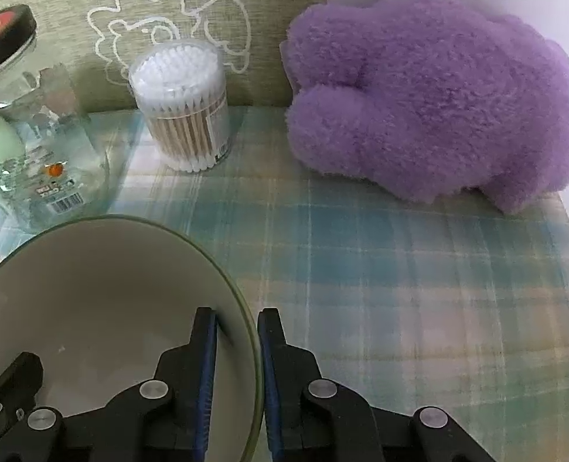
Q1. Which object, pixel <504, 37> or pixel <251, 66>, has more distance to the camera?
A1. pixel <251, 66>

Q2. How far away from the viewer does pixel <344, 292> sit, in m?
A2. 0.20 metres

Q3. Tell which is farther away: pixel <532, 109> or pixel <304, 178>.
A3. pixel <304, 178>

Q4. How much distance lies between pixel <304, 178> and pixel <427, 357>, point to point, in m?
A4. 0.14 metres

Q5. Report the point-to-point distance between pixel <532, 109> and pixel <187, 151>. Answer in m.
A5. 0.22 metres

